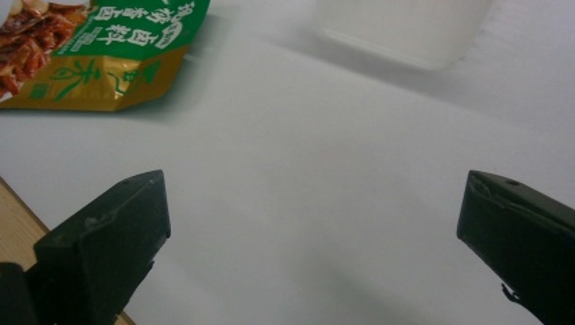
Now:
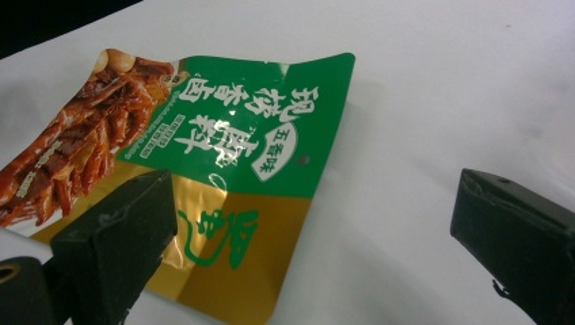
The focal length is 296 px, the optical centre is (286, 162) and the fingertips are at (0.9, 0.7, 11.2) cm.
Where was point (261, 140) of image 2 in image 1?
[159, 34]
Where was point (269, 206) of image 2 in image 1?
[166, 56]
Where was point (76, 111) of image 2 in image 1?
[2, 39]
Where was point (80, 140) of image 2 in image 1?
[14, 51]
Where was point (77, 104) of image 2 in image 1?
[2, 37]
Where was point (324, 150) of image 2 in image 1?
[196, 26]
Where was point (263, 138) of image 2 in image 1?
[161, 32]
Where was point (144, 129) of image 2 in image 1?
[70, 37]
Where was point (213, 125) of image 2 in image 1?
[124, 28]
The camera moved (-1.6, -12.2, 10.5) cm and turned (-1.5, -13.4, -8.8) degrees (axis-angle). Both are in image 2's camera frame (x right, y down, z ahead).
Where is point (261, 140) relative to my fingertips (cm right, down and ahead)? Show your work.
Match in image 1: (159, 34)
Lens distortion: small
Without the rotation = (159, 34) rotated by (1.5, 13.4, 8.8) degrees = (254, 21)
Disparity in y = 21 − 140 = -119 px
Pixels from centre = 21 − 162 = -141 px
Depth = (focal length × move down − pixels from centre × move ahead) ÷ disparity = (296 × (-12.2) − (-141) × 10.5) ÷ (-119) = (-3611.2 − (-1480.5)) ÷ (-119) = -2130.7 ÷ (-119) = 17.9 cm
Right of the camera = (x − centre x) × depth ÷ focal length = (261 − 286) × 17.9 ÷ 296 = -1.5 cm
Down from the camera = (y − centre y) × depth ÷ focal length = (140 − 162) × 17.9 ÷ 296 = -1.3 cm
Offset = (right, down, depth) − fingertips = (-1.5, -1.3, 17.9) − (0.9, 0.7, 11.2) = (-2.4, -2.0, 6.7) cm
Between the fingers? no
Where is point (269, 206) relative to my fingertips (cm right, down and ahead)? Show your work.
Match in image 1: (166, 56)
Lens distortion: small
Without the rotation = (166, 56) rotated by (1.5, 13.4, 8.8) degrees = (257, 42)
Disparity in y = 42 − 206 = -164 px
Pixels from centre = 42 − 162 = -120 px
Depth = (focal length × move down − pixels from centre × move ahead) ÷ disparity = (296 × (-12.2) − (-120) × 10.5) ÷ (-164) = (-3611.2 − (-1260)) ÷ (-164) = -2351.2 ÷ (-164) = 14.3 cm
Right of the camera = (x − centre x) × depth ÷ focal length = (269 − 286) × 14.3 ÷ 296 = -0.8 cm
Down from the camera = (y − centre y) × depth ÷ focal length = (206 − 162) × 14.3 ÷ 296 = 2.1 cm
Offset = (right, down, depth) − fingertips = (-0.8, 2.1, 14.3) − (0.9, 0.7, 11.2) = (-1.7, 1.4, 3.1) cm
Between the fingers? no
